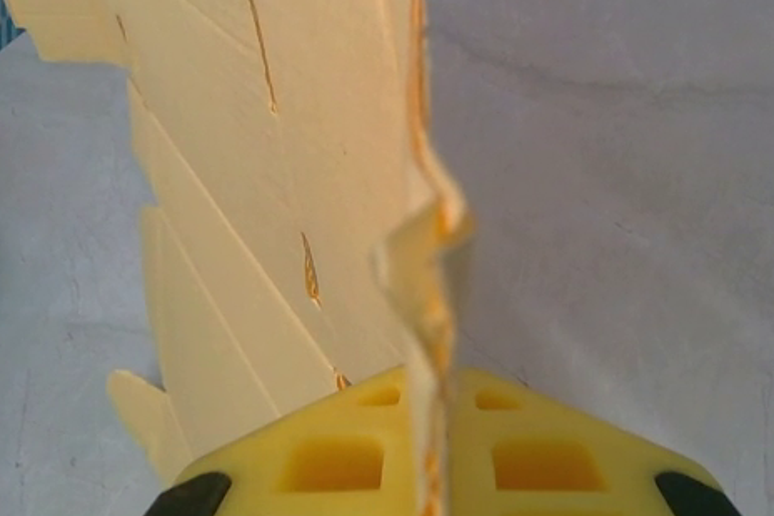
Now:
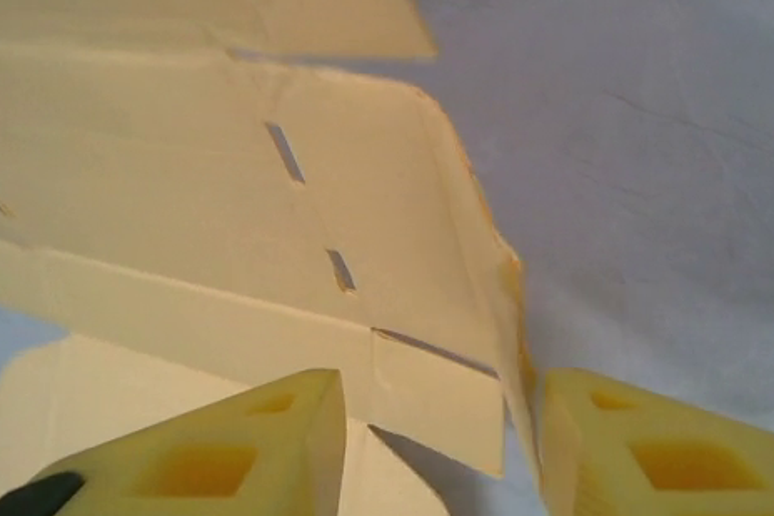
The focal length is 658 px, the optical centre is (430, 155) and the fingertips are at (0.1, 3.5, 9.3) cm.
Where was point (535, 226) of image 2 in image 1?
[690, 307]
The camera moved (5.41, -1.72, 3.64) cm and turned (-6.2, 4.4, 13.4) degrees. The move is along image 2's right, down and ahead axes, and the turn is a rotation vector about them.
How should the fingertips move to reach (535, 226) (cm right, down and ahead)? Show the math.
Match in image 1: (690, 307)
Lens distortion: small
Without the rotation = (690, 307) rotated by (6.2, -4.4, -13.4) degrees = (649, 175)
Disparity in x = 649 - 535 = 114 px
Pixels from centre = 649 - 430 = 219 px
Depth = (focal length * move right - pixels from centre * move ahead) / disparity = (658 * 5.41 - 219 * 3.64) / 114 = (3559.78 - 797.16) / 114 = 2762.62 / 114 = 24.2 cm
Right of the camera = (x - centre x) * depth / focal length = (535 - 430) * 24.2 / 658 = 3.9 cm
Down from the camera = (y - centre y) * depth / focal length = (226 - 155) * 24.2 / 658 = 2.6 cm
From the fingertips = (right, down, depth) - fingertips = (3.9, 2.6, 24.2) - (0.1, 3.5, 9.3) = (3.8, -0.9, 14.9) cm
Would the fingertips close on that exact spot? no
